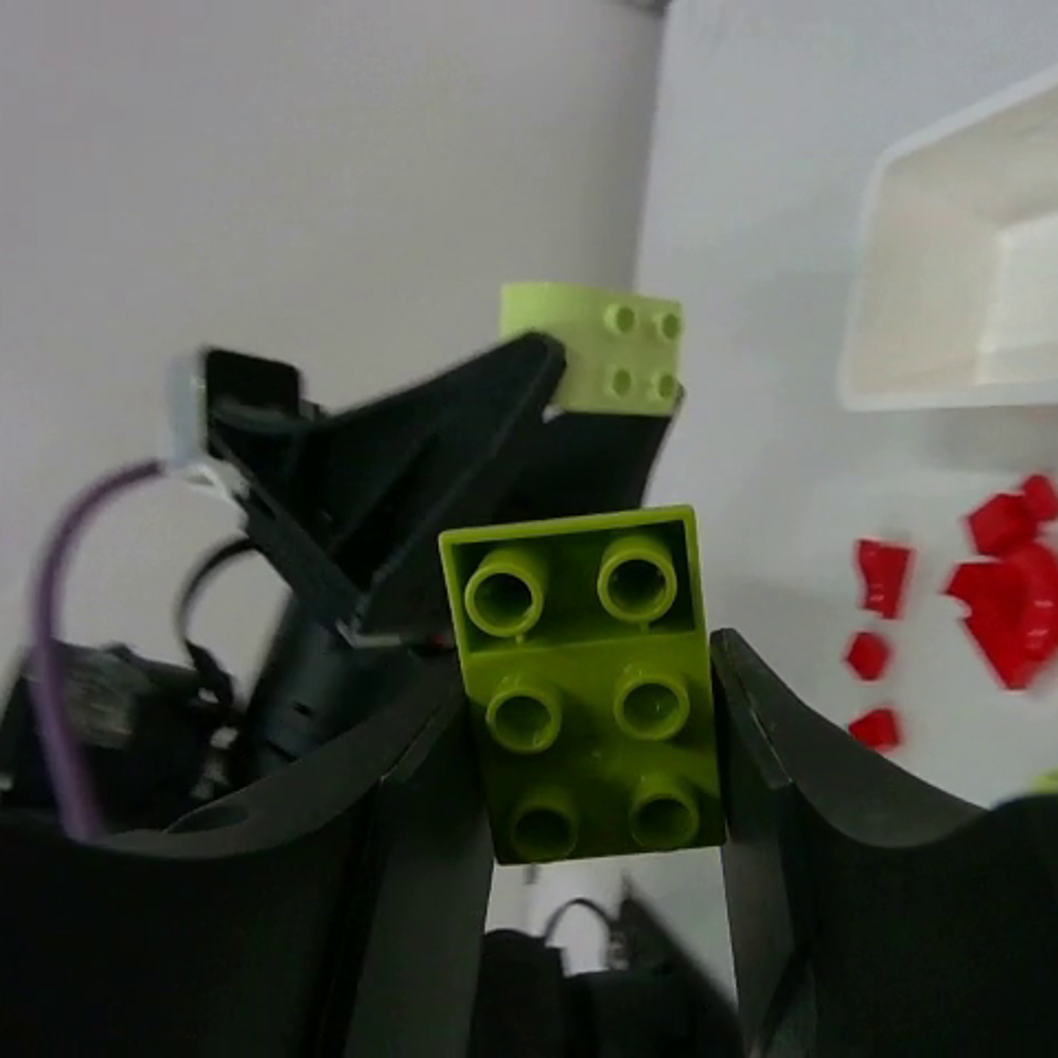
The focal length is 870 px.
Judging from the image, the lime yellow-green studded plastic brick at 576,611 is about 47 mm long.
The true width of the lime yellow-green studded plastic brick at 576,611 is 32 mm.
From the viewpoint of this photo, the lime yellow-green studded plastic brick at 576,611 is 119 mm away.
